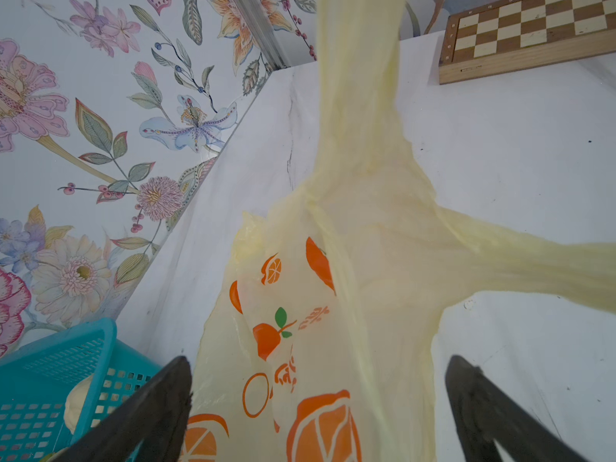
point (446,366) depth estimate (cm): 22.4
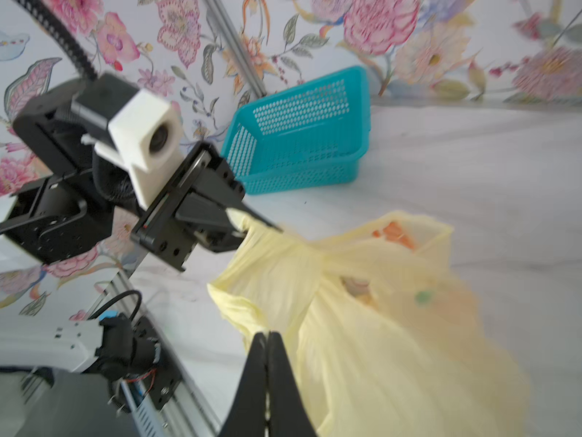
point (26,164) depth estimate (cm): 48.7
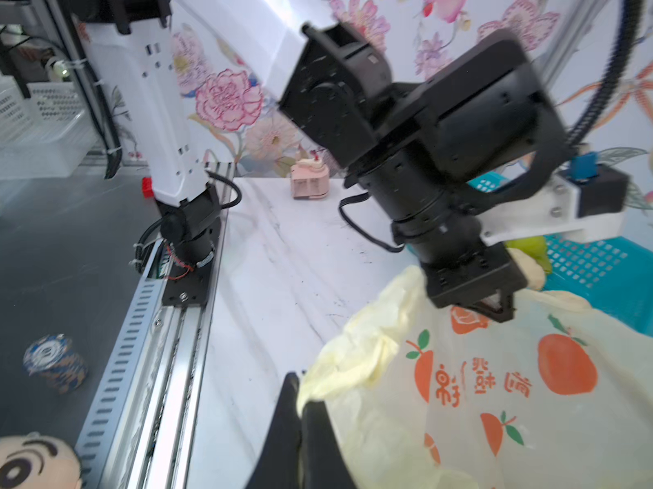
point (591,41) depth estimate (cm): 61.5
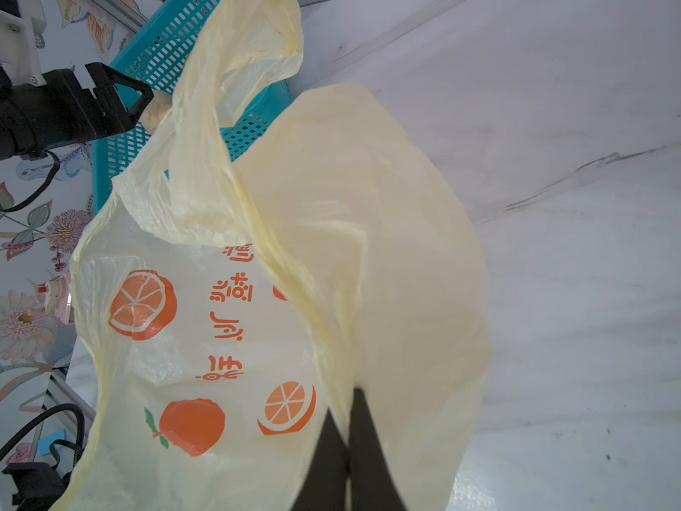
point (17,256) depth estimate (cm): 57.1
